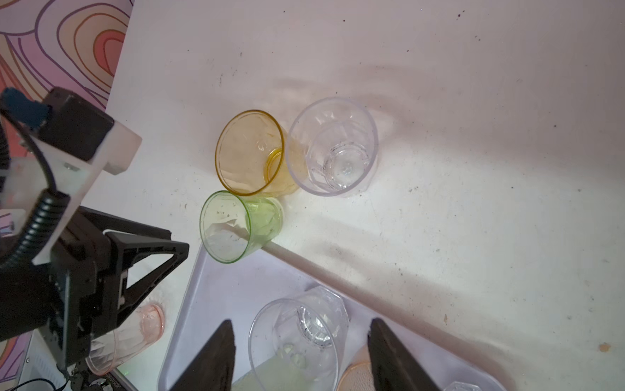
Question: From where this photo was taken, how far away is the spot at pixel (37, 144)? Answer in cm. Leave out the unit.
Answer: 12.2

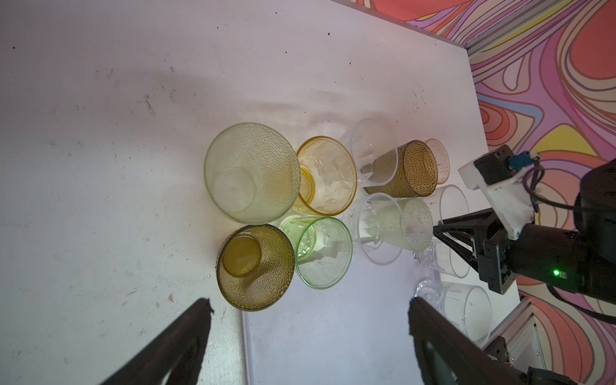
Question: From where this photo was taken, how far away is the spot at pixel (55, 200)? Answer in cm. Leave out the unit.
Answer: 19.6

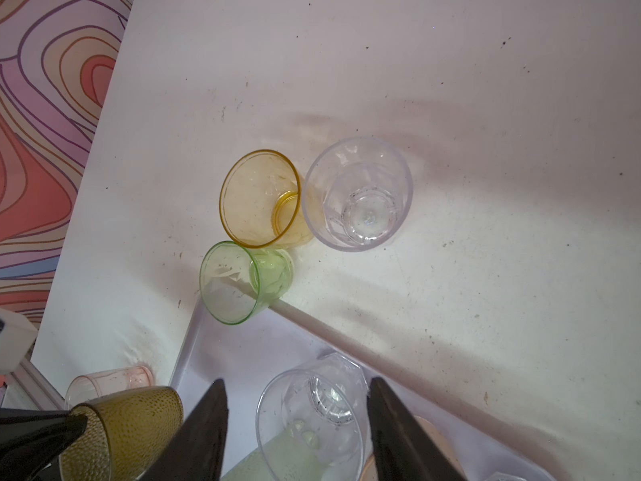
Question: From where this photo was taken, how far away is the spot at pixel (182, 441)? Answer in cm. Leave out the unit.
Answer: 6.2

